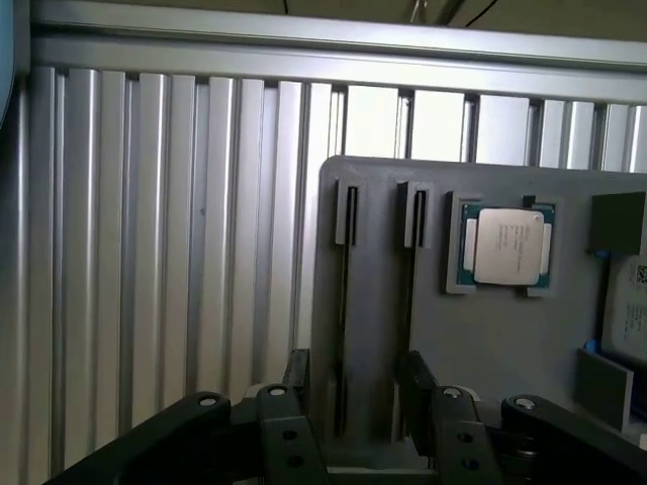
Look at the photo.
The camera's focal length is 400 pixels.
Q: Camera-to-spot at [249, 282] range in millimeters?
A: 239 mm
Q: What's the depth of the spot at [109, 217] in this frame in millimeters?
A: 234 mm
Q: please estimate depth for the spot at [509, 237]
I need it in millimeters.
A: 221 mm
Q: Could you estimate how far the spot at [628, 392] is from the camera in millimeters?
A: 204 mm
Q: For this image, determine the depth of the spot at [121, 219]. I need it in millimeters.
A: 235 mm
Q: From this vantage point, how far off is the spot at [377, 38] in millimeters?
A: 232 mm
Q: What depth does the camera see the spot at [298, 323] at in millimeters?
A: 240 mm
